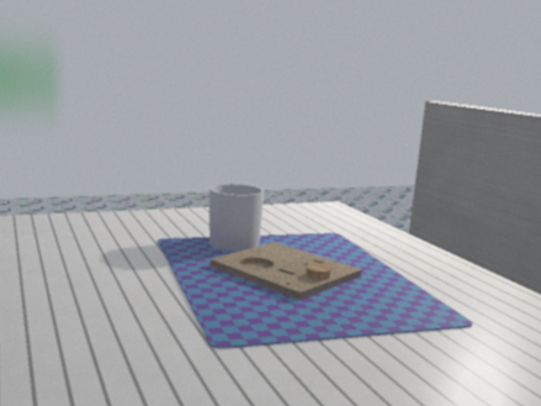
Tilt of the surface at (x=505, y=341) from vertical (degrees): 90°
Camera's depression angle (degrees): 13°
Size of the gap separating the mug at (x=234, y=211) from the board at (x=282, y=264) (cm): 1.5 cm
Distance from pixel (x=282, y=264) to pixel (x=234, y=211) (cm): 11.9 cm
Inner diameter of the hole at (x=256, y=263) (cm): 4.9 cm
